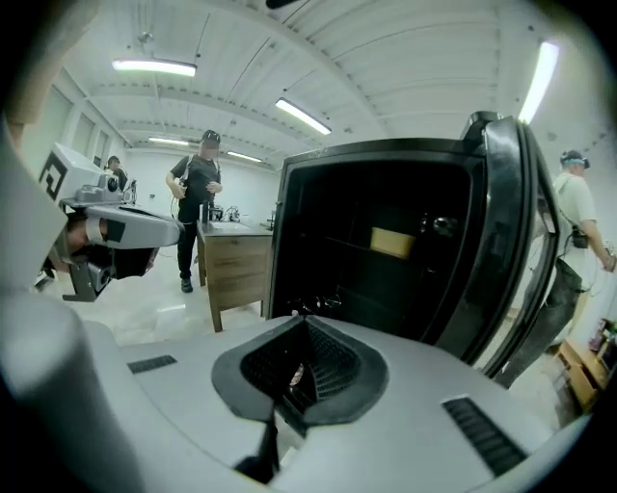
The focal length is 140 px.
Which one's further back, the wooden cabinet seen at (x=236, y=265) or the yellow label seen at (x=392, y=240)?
The wooden cabinet

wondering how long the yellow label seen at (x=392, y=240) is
About 9.3 centimeters

